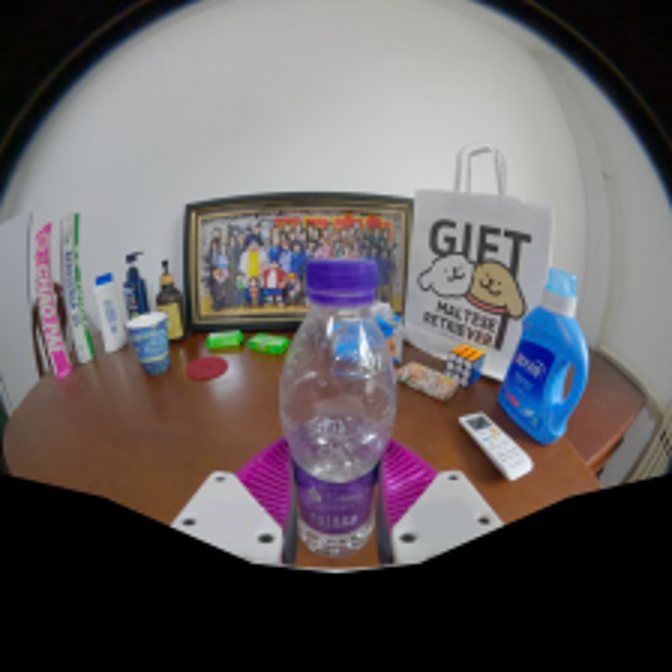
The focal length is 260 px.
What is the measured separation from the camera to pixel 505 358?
0.406 metres

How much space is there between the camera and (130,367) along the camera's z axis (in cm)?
43.7

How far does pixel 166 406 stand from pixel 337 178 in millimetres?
661

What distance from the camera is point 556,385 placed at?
10.09 inches

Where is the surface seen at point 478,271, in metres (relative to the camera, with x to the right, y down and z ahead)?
(0.259, -0.116, 0.422)

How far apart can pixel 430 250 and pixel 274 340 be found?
0.376m

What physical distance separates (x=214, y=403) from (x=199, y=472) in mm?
142

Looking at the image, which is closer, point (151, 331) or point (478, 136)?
point (151, 331)

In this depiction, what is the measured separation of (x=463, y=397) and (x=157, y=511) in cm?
47.0

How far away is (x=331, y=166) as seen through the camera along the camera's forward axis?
60.3 centimetres

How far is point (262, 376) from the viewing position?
1.495ft

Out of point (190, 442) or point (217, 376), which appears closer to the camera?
point (190, 442)

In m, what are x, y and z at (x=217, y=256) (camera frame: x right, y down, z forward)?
(-0.303, -0.197, 0.593)

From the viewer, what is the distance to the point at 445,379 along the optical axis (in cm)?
41.4

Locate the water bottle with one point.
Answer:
[340, 406]

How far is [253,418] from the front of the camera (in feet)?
1.142

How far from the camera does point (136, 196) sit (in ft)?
1.760

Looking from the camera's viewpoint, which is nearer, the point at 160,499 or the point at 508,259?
the point at 160,499
